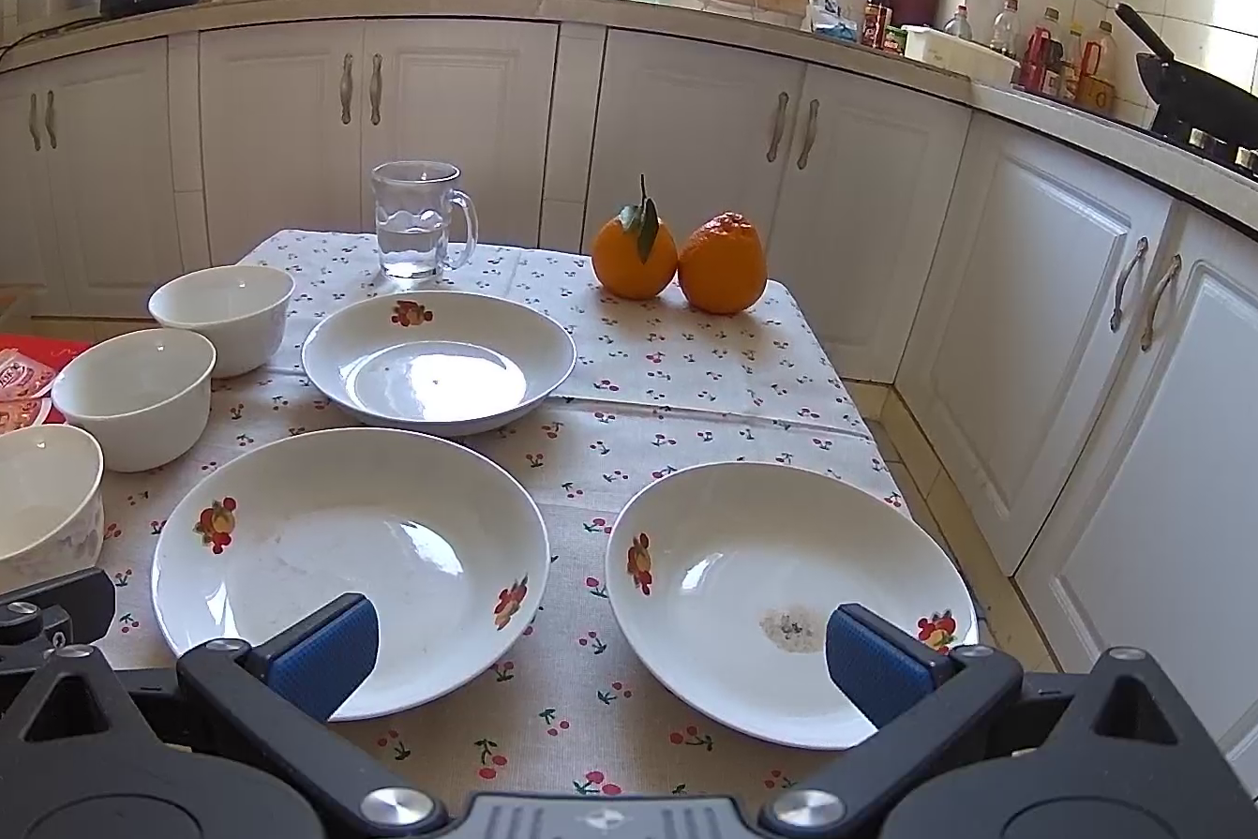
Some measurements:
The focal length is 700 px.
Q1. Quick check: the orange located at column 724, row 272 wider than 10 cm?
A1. no

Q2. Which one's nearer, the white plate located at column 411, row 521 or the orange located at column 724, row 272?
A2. The closer one is the white plate.

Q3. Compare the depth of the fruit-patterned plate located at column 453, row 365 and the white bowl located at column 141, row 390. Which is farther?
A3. The fruit-patterned plate is deeper.

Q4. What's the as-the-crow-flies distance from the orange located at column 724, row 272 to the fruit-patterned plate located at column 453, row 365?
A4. The distance is about 0.261 m.

